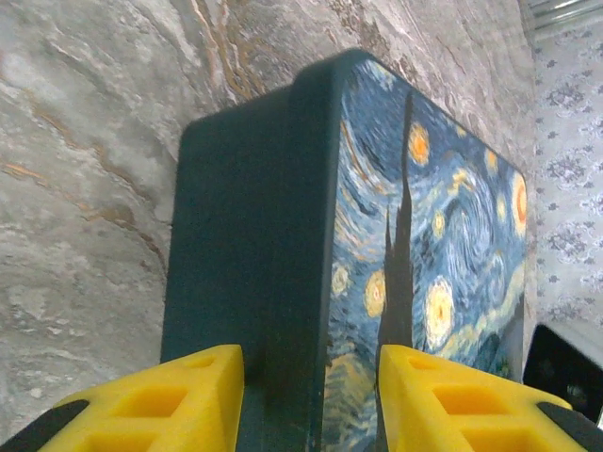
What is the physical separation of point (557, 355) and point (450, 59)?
0.841 ft

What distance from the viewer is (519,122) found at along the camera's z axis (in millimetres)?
490

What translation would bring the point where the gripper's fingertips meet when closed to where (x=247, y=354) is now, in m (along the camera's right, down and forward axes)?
(-0.016, -0.002, 0.002)

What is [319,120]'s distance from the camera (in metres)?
0.08

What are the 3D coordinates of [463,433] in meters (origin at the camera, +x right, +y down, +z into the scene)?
(0.024, 0.031, 0.055)

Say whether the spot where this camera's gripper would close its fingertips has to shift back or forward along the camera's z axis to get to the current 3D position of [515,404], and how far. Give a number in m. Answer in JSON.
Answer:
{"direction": "back", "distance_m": 0.031}

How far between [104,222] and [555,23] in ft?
2.40

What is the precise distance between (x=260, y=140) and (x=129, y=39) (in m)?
0.07

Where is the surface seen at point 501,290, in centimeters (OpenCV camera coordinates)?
(9.0, 2.9, 16.9)

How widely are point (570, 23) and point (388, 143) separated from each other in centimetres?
68.7

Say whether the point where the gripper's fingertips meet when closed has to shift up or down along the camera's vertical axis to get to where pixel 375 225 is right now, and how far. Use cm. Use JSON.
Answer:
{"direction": "up", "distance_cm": 3.5}

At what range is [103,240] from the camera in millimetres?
116

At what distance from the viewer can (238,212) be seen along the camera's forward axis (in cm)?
10.4

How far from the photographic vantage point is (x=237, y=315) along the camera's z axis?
0.327ft

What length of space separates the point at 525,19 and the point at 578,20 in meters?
0.13

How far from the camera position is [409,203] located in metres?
0.11

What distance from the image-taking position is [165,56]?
0.13 m

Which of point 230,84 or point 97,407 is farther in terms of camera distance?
point 230,84

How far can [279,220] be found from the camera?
90 mm

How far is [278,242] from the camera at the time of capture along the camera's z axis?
89mm

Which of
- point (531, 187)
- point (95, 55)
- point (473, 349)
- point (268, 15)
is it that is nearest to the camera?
point (95, 55)

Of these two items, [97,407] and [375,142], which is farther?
[375,142]

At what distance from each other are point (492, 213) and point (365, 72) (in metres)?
0.10

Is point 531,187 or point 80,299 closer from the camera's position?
point 80,299

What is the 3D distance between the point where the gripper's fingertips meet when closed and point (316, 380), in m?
0.02

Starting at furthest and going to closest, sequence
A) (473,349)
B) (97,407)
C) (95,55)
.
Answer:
1. (473,349)
2. (95,55)
3. (97,407)

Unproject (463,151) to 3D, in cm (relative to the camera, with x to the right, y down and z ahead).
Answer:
(5.8, -2.8, 13.5)
